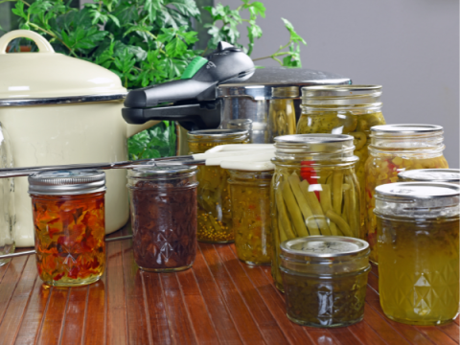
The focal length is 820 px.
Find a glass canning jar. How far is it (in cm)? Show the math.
Position in the image: (312, 190)
Opposite edges: (282, 289), (328, 134)
Apparent size = √((328 − 282)² + (289 − 134)²) = 162 px
Actual size ≈ 15.1 cm
Depth = focal length × actual size ÷ apparent size = 820 × 15.1 ÷ 162 = 76.4 cm
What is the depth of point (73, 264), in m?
0.815
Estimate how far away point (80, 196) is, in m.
0.810
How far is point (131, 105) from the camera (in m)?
0.956
